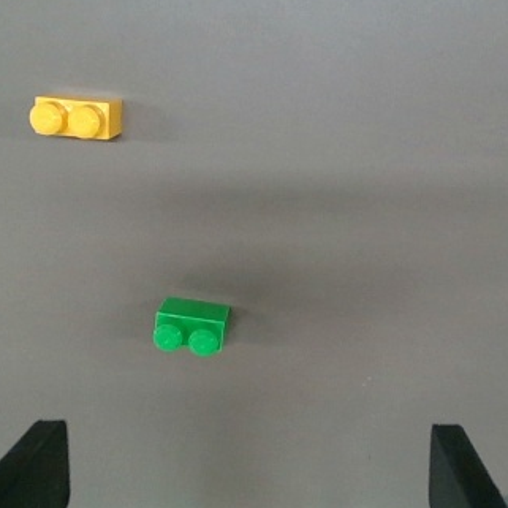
Sweeping the gripper from the image's left edge toward its right edge, which object does it meet first, the green two-stud brick at pixel [185, 323] or the yellow block at pixel [56, 117]?
The yellow block.
Turn the image a quarter turn anticlockwise: which of the yellow block at pixel [56, 117] or the green two-stud brick at pixel [185, 323] is then nearer the left-hand edge?
The yellow block.
Which side of centre would the yellow block at pixel [56, 117] appear on in a copy of this photo wrongly mirrored left-to-right twice, right or left?
Left.
